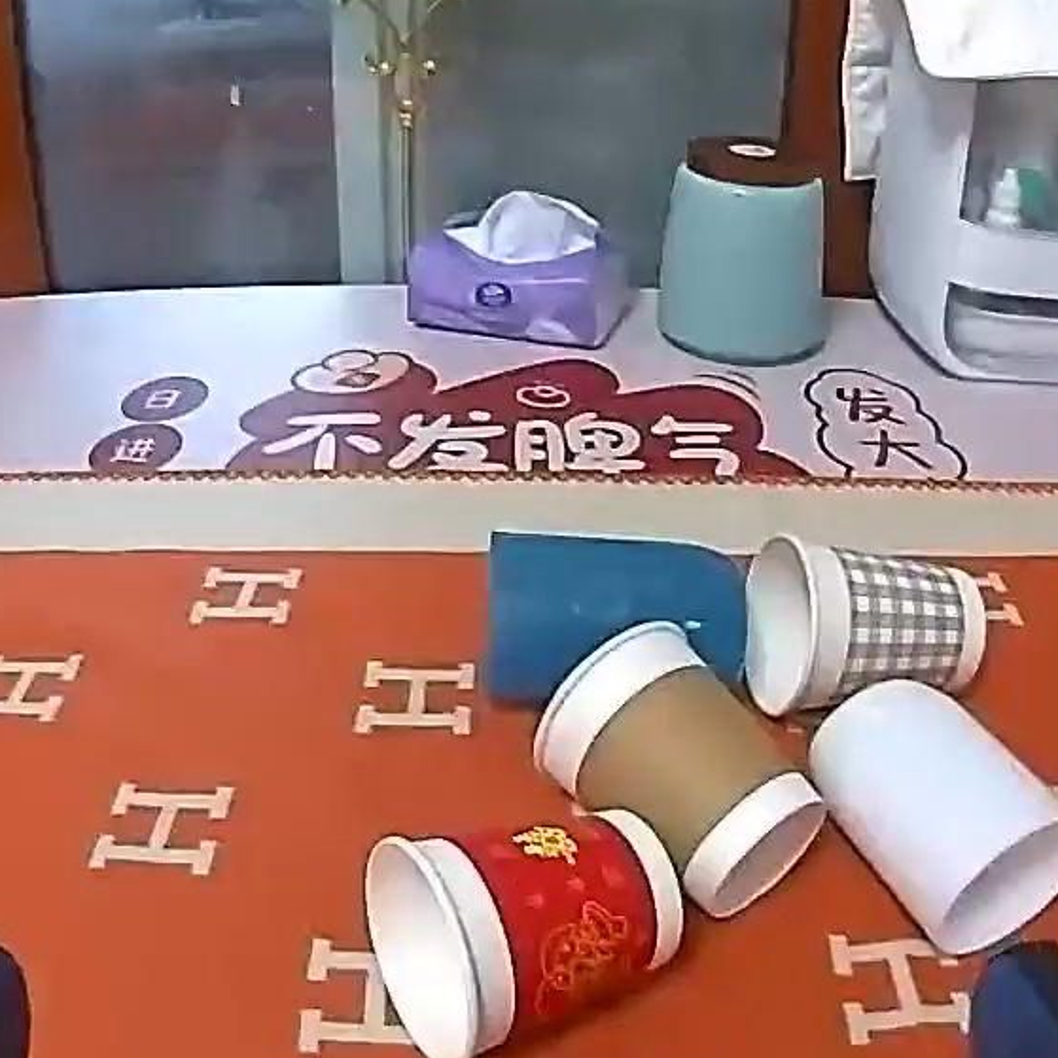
Operator: If you pull the white cup at 937,807 toward the centre of the photo, on which side of it are you, left or right? Answer in JSON.
Robot: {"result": "left"}
Operator: Suppose the image is cut in two down the middle and only the left piece is saved. Is the white cup at 937,807 in the saved piece? Answer in JSON.
Robot: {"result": "no"}
